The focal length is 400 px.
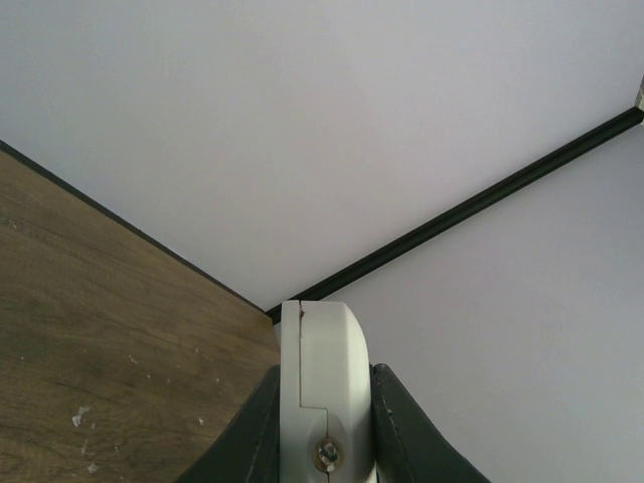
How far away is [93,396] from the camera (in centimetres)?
37.5

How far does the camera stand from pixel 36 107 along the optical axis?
0.458 m

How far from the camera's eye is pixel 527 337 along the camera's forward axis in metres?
0.741

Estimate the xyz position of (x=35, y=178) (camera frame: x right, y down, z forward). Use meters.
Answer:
(-0.344, -0.079, 0.462)

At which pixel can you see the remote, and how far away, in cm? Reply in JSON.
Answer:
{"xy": [322, 362], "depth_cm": 7.8}

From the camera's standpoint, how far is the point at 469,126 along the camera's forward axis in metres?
0.730

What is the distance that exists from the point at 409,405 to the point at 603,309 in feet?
2.680

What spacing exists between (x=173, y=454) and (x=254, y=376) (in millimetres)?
264

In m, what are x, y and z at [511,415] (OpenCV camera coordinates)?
(0.328, 0.301, 0.691)

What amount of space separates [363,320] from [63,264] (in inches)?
23.78

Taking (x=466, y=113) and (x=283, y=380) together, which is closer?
(x=283, y=380)

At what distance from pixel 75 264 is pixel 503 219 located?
0.805m

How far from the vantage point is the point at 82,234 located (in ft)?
1.580

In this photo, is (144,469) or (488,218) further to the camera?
(488,218)

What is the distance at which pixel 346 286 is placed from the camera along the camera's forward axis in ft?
3.074

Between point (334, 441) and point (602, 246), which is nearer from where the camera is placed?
point (334, 441)

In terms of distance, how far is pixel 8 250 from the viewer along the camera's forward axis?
1.231ft

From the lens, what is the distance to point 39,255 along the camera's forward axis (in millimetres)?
406
